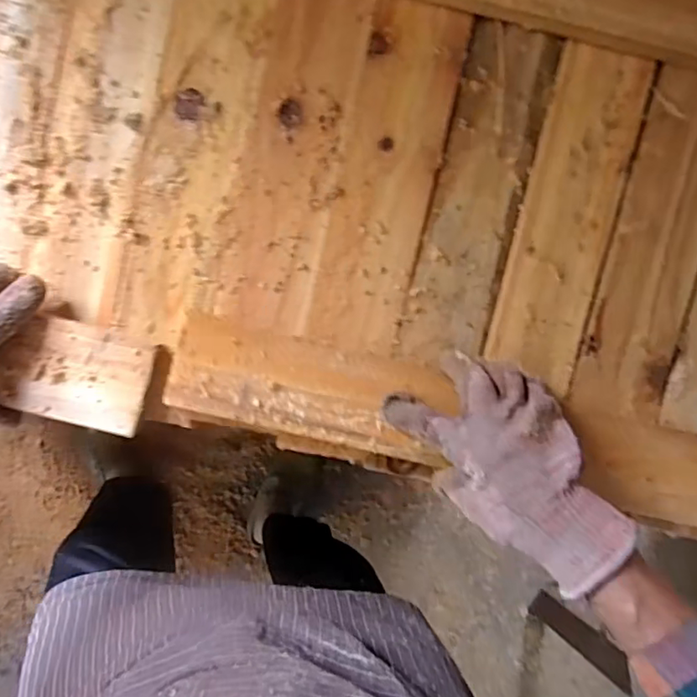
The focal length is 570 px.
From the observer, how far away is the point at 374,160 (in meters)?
0.438

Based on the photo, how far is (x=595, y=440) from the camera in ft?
1.588

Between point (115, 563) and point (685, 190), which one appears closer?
point (685, 190)

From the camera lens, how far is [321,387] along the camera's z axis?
0.425 m

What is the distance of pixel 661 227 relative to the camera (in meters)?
0.479

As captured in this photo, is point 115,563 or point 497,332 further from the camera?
point 115,563

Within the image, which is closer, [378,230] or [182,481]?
[378,230]

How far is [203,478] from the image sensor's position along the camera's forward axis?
1.117m

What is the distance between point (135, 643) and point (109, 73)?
0.464 m

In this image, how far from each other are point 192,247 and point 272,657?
30.8 cm

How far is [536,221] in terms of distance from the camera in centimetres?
46.2

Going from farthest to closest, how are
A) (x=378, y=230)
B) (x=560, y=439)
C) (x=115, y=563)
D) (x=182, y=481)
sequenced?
1. (x=182, y=481)
2. (x=115, y=563)
3. (x=378, y=230)
4. (x=560, y=439)

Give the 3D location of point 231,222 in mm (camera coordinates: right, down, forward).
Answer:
(-92, -96, 426)

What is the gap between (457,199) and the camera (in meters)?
0.452

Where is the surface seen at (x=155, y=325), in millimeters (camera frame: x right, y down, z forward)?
(-149, -17, 422)

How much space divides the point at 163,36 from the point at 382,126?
175mm

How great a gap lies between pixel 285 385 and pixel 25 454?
87.4 cm

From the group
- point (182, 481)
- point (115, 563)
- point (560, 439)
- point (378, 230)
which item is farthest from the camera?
point (182, 481)

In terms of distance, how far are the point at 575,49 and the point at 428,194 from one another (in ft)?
0.517

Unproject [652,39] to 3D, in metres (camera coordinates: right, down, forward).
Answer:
(0.221, -0.229, 0.447)

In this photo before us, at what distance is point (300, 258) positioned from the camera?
436mm

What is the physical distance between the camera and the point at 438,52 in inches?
17.28

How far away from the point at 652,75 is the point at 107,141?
421 mm
